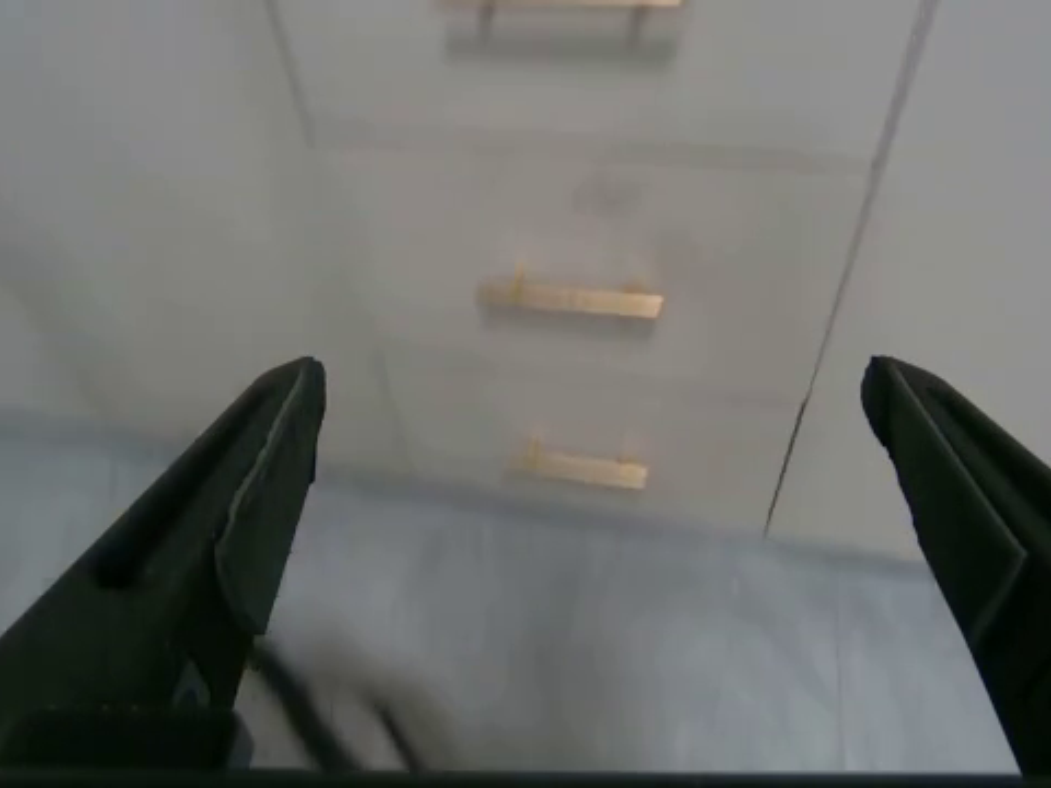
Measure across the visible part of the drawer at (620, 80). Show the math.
Physical size ≈ 38.1 cm
Edges: (298, 80), (894, 80)
Size in the image = 894 - 298 = 596 px
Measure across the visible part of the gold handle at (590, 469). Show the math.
Physical size ≈ 12.6 cm
Edges: (524, 455), (645, 482)
Size in the image = sqrt((645 - 524)^2 + (482 - 455)^2) = 124 px
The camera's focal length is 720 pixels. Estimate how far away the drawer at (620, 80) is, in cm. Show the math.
Distance = focal length * physical size / size in the image = 720 * 38.1 / 596 = 46.0 cm
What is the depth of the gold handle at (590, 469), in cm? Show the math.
Distance = focal length * physical size / size in the image = 720 * 12.6 / 124 = 73.2 cm
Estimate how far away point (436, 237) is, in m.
0.564
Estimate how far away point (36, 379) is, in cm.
89.4
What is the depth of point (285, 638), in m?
0.833
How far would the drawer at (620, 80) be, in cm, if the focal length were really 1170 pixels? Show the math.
Distance = focal length * physical size / size in the image = 1170 * 38.1 / 596 = 74.8 cm
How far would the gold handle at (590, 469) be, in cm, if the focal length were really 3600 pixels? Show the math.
Distance = focal length * physical size / size in the image = 3600 * 12.6 / 124 = 365.8 cm
